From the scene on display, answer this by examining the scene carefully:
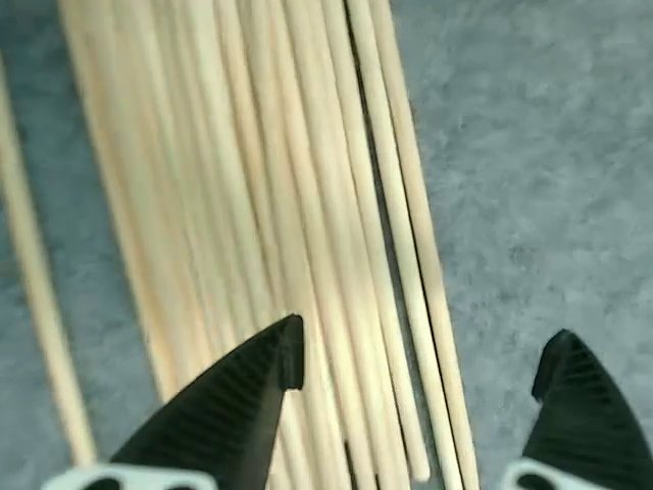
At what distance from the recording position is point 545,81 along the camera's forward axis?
156 mm

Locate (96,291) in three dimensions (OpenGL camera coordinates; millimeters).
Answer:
(-80, -15, -151)

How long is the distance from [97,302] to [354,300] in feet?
0.28

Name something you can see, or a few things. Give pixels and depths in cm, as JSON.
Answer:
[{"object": "stray chopstick", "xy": [36, 296], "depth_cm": 14.9}]

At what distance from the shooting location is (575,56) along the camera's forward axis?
156 mm

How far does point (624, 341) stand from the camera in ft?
0.55

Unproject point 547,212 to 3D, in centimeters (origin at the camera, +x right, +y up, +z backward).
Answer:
(7.2, 1.1, -16.1)

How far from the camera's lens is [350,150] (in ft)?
0.50

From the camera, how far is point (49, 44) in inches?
5.60

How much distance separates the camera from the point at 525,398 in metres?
0.17

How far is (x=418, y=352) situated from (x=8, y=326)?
13.6cm

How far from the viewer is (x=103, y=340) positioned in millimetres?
153

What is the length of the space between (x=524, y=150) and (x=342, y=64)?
0.07m

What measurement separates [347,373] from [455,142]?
0.09 m

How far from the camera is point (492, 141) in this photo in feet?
0.52
